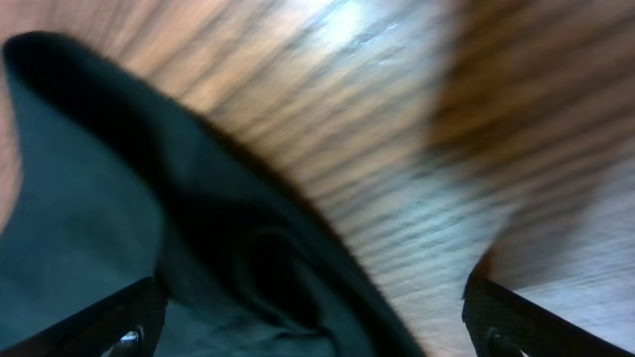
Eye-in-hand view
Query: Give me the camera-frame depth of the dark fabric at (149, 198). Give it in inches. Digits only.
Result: 4
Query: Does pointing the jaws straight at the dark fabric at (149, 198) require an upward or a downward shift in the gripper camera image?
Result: up
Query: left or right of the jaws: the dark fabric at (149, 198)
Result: left
